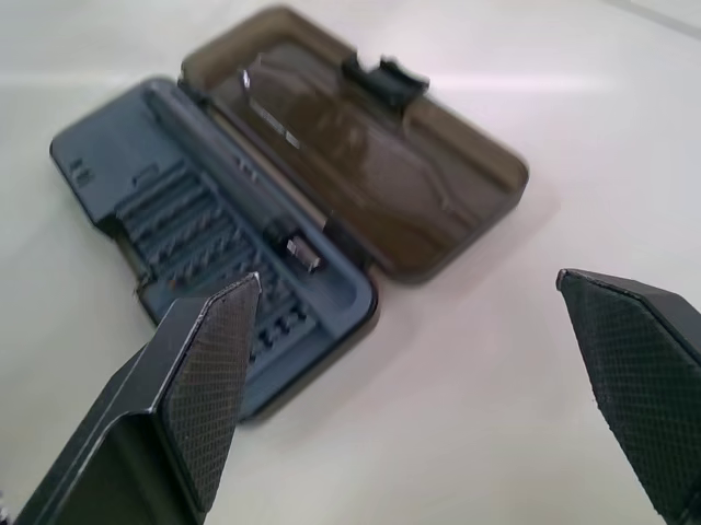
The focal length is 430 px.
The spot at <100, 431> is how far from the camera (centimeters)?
About 5.4 centimeters from the camera.
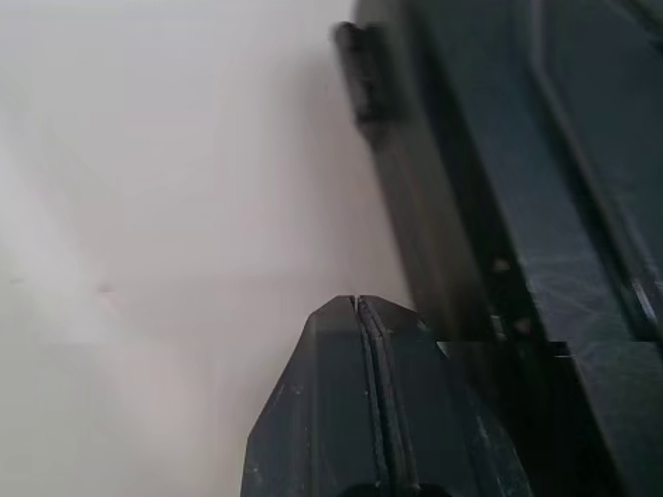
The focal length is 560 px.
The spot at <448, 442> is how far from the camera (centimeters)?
About 6.2 centimeters from the camera.
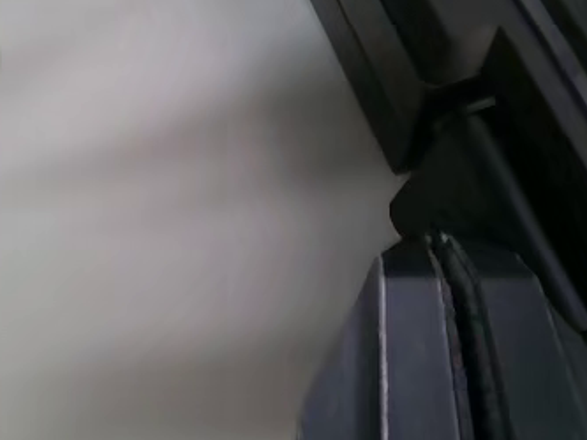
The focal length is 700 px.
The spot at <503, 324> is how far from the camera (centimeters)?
About 6.6 centimeters from the camera.
